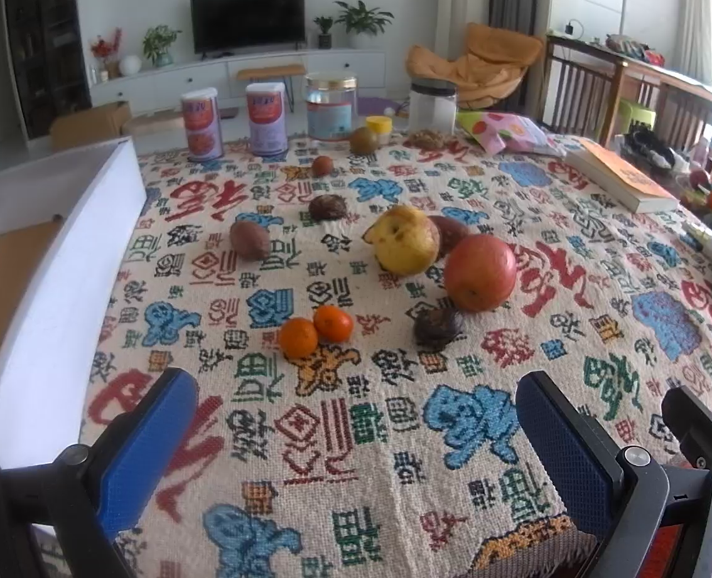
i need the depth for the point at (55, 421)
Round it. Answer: 20 cm
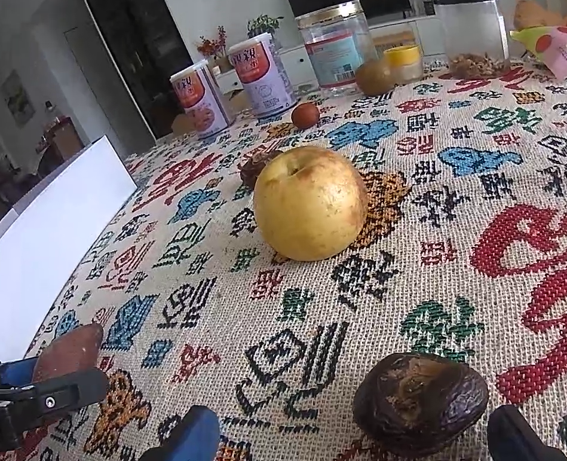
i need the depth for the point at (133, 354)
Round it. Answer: 21 cm
